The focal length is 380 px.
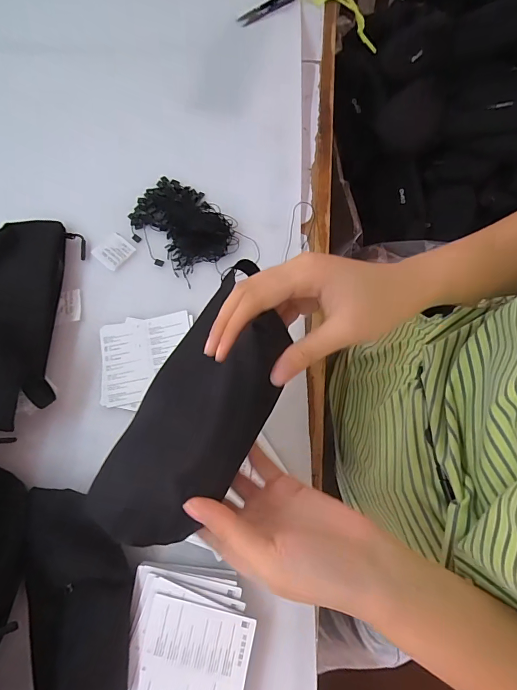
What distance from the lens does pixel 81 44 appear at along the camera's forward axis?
0.506m

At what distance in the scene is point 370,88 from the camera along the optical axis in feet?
2.206

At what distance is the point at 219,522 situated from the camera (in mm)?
212

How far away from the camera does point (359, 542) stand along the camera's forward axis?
22.2cm

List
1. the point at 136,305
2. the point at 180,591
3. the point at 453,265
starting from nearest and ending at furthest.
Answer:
1. the point at 453,265
2. the point at 180,591
3. the point at 136,305

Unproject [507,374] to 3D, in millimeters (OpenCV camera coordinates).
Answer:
(163, 19, 247)

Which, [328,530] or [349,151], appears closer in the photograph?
[328,530]

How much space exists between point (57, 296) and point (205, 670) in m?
0.382

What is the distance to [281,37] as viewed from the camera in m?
0.521

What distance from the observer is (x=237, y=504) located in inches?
10.79

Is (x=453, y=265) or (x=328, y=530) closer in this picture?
(x=328, y=530)

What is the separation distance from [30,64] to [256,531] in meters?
0.666

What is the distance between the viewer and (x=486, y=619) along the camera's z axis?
23.1 cm

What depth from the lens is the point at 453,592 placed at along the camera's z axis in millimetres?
232

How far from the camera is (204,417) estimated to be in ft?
0.802

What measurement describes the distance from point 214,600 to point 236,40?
0.671m

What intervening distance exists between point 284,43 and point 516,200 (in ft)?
1.634

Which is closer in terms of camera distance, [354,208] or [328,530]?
[328,530]

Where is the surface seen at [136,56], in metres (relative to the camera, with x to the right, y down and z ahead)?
(-0.166, -0.392, 0.513)

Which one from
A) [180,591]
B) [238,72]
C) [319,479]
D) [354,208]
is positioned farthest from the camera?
[354,208]

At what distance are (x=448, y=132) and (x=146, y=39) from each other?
547mm

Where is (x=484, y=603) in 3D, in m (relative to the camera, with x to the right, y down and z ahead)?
(0.143, 0.164, 0.239)

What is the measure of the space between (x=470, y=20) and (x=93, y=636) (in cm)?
101.2
